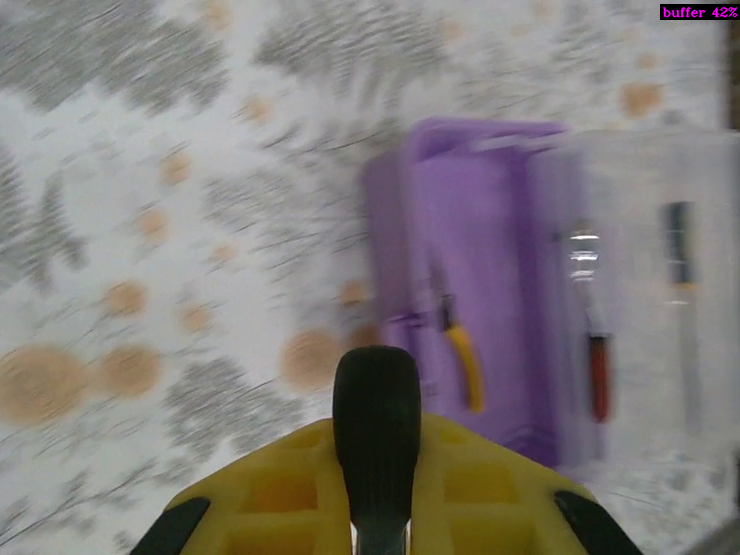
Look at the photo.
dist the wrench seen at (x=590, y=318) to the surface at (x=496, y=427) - 13.0 cm
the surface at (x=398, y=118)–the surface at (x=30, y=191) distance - 23.1 cm
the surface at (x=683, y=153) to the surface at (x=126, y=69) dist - 59.0 cm
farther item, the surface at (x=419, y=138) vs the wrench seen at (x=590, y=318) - The wrench seen at (x=590, y=318)
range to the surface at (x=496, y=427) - 37.9 cm
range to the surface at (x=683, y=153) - 53.9 cm
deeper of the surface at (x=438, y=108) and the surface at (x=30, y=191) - The surface at (x=438, y=108)
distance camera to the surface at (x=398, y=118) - 33.2 cm
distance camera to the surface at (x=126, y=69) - 24.3 cm
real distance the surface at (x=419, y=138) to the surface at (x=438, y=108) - 11.5 cm
